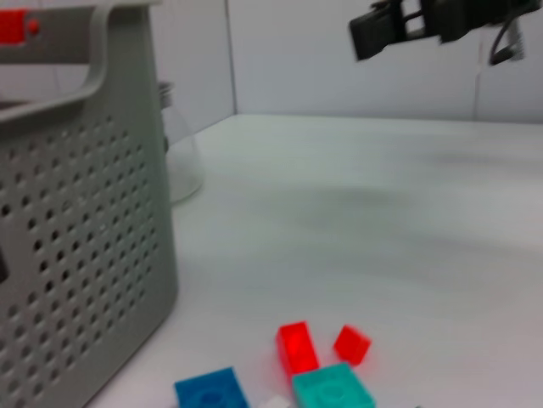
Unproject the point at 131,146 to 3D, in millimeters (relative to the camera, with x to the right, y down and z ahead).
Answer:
(-72, -33, 277)

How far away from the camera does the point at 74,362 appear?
25.0 centimetres

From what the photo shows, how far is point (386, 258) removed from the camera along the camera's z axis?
406mm

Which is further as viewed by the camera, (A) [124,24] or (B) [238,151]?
(B) [238,151]

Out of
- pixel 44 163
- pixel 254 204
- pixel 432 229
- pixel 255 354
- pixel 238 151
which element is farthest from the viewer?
pixel 238 151

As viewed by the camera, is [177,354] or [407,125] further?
[407,125]

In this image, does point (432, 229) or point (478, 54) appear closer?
point (432, 229)

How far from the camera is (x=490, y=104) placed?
78.2 centimetres

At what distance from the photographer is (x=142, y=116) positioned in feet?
0.93

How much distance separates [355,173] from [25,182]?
1.405ft

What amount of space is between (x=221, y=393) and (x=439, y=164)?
435 millimetres

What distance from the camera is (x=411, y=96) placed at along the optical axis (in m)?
0.81

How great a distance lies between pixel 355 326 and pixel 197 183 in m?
0.29

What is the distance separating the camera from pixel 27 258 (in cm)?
21.6

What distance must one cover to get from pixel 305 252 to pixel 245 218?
89mm

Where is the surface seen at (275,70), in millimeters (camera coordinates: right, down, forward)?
(15, -230, 866)

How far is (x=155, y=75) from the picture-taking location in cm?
29.5

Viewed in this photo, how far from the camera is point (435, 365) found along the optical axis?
0.29 meters

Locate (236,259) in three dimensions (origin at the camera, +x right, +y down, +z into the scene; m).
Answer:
(-0.024, 0.042, 0.418)

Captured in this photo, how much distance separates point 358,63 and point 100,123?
2.098ft

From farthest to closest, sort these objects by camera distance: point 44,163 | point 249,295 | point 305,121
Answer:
point 305,121 → point 249,295 → point 44,163

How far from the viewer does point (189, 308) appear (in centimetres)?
35.4

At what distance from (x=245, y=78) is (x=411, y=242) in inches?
21.49
